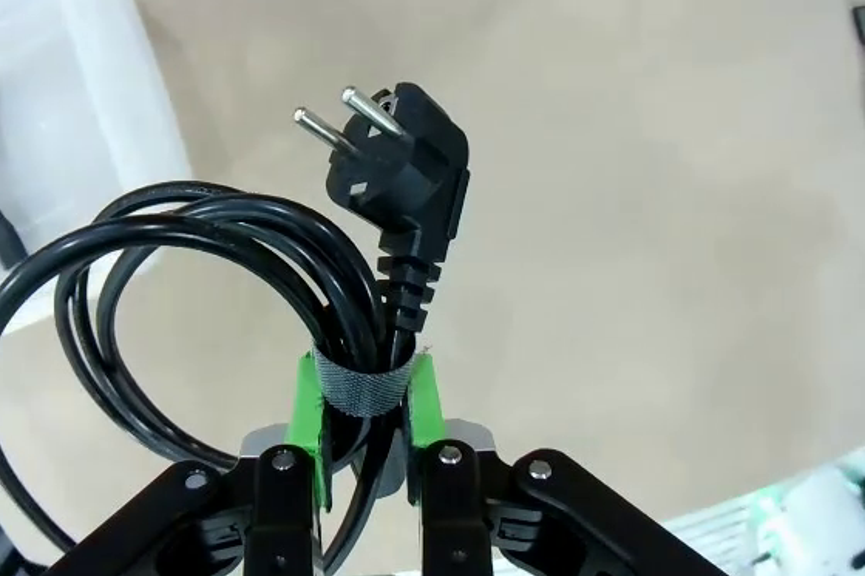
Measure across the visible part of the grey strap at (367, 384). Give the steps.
Actual size ≈ 2.1 cm
Edges: (321, 381), (407, 387)
Size in pixels = √((407 − 321)² + (387 − 381)²) = 86 px
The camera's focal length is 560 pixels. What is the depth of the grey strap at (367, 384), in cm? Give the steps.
Distance from the camera = focal length × actual size / size in pixels = 560 × 2.1 / 86 = 13.7 cm
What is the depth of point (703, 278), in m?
0.350
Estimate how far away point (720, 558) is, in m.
0.622
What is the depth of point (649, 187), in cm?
33.4
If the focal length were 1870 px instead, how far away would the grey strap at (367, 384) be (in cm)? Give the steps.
Distance from the camera = focal length × actual size / size in pixels = 1870 × 2.1 / 86 = 45.7 cm
